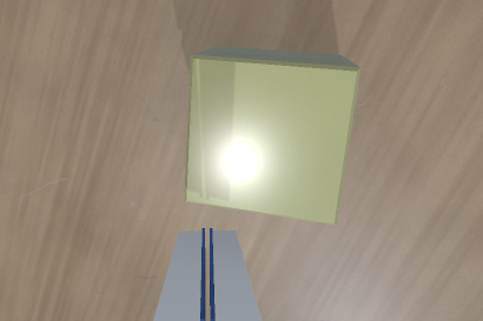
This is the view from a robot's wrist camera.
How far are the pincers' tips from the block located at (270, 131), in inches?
about 1.4 in

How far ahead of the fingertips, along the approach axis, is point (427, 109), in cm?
about 4.5 cm

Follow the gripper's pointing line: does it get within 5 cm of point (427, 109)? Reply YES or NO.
NO

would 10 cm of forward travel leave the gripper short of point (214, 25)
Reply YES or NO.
NO

